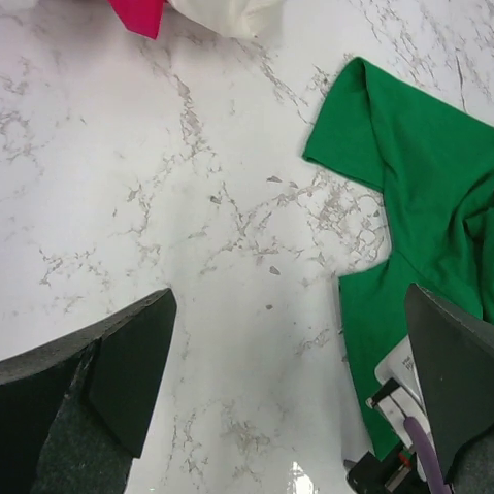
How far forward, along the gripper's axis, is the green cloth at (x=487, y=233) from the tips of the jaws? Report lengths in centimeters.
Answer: around 18.8 cm
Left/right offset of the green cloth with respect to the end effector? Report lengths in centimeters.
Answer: right by 19.8 cm
